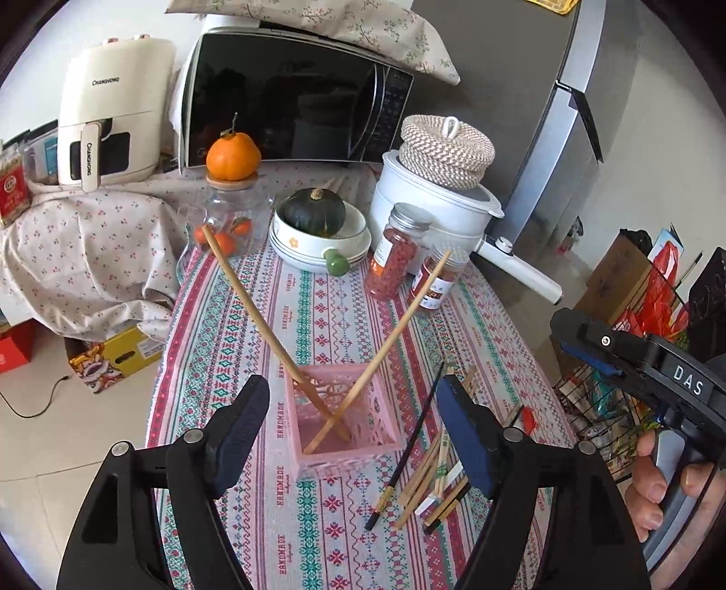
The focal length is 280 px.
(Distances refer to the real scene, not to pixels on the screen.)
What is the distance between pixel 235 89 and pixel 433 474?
2.011 ft

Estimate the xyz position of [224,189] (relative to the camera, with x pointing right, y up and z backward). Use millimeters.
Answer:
(-194, 173, -357)

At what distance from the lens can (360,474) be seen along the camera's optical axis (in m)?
0.249

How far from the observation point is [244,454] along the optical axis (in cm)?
7.9

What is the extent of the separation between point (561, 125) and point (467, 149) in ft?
1.083

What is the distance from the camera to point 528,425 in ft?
1.073

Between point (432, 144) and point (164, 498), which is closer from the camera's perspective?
point (164, 498)

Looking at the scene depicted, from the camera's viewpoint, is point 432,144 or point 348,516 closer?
point 348,516

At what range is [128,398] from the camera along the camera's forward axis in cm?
47.3

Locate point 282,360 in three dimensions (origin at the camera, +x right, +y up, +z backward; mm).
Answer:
(-51, -38, -189)

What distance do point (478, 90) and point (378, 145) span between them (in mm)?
336

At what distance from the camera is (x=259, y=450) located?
0.242 m

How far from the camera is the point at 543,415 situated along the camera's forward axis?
0.351m

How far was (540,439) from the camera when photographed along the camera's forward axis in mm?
318

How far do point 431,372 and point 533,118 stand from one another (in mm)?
617

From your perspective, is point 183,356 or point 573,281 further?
point 573,281

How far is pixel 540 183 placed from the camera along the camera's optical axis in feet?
1.612
